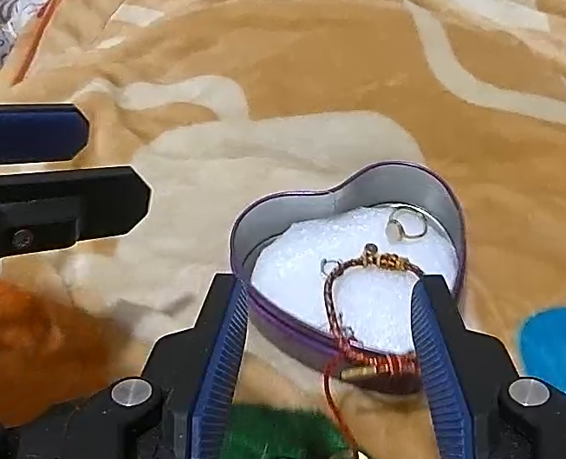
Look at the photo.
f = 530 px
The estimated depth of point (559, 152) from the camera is 27.3 cm.
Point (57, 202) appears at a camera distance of 12.0 cm.
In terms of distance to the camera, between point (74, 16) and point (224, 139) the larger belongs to point (74, 16).
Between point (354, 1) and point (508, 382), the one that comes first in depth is point (508, 382).
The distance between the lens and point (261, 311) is 21.7 cm.
